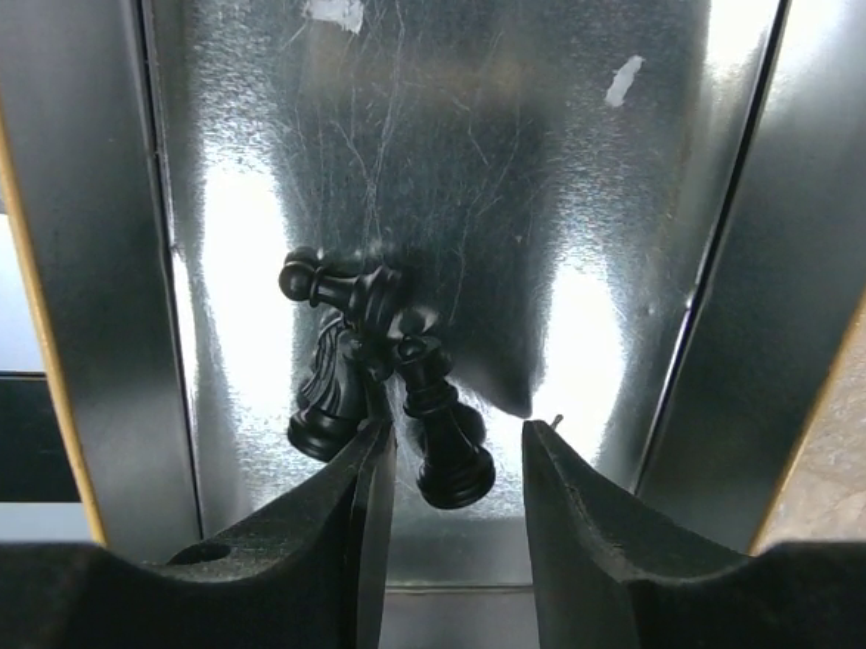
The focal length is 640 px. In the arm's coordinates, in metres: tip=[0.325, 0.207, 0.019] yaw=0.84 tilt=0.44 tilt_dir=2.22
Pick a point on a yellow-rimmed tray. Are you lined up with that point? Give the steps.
Yellow-rimmed tray: pixel (654, 221)
Where the gripper would land: (457, 429)
Error right in the image: about 0.042 m
Error up in the image: about 0.047 m
Image right, in the arm's axes = (cos(yaw), sin(yaw)) = (cos(0.84), sin(0.84)) = (0.667, 0.745)
Image up, in the arm's axes = (-sin(yaw), cos(yaw)) = (-0.745, 0.667)
Move = error right * image right + error up * image up = 0.042 * (0.667, 0.745) + 0.047 * (-0.745, 0.667) = (-0.007, 0.063) m
Goal = tip + move = (0.325, 0.207) + (-0.007, 0.063) = (0.318, 0.270) m
Length of the move = sqrt((-0.007)^2 + 0.063^2) = 0.063 m
Lined up (within 0.02 m)? 0.063 >= 0.02, so no
